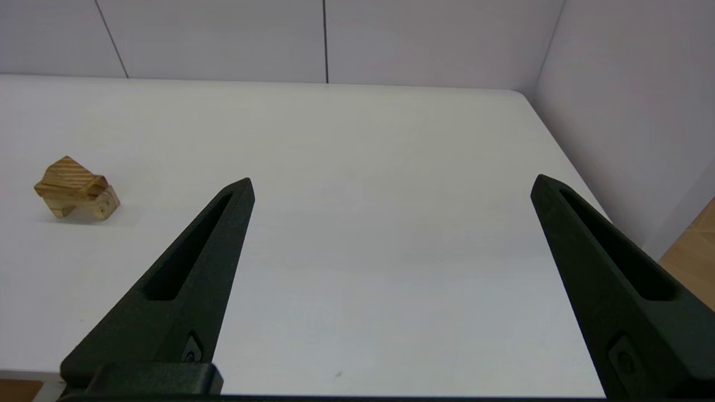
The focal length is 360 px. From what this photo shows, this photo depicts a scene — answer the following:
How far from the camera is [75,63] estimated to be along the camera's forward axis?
0.672m

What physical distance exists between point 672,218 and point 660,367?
378mm

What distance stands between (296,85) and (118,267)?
442 mm

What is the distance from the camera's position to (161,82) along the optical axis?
670 mm

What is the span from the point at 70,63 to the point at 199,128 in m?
0.370

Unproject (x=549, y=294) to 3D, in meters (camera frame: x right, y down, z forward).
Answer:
(0.161, 0.076, 0.302)

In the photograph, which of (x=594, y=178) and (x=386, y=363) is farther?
(x=594, y=178)

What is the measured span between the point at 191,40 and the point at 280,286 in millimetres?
529

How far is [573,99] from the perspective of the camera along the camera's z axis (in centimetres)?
52.5

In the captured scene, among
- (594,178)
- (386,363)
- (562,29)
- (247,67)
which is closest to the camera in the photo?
(386,363)

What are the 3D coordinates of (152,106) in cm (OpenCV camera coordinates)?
(-34.0, -16.1, 59.3)

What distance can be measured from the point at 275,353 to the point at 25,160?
457mm

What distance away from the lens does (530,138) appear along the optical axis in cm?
50.9

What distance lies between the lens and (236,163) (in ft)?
1.503

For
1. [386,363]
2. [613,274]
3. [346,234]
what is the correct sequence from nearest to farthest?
1. [613,274]
2. [386,363]
3. [346,234]

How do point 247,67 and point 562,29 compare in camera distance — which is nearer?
point 562,29

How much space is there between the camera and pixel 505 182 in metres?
0.426

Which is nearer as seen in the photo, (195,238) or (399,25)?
(195,238)

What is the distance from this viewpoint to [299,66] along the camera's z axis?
64.6 centimetres

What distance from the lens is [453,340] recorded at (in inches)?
10.62

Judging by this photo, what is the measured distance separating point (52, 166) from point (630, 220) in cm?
62.4

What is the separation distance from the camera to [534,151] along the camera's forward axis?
482 millimetres

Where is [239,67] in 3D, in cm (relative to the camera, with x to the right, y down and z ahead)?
(-21.6, -24.8, 65.5)
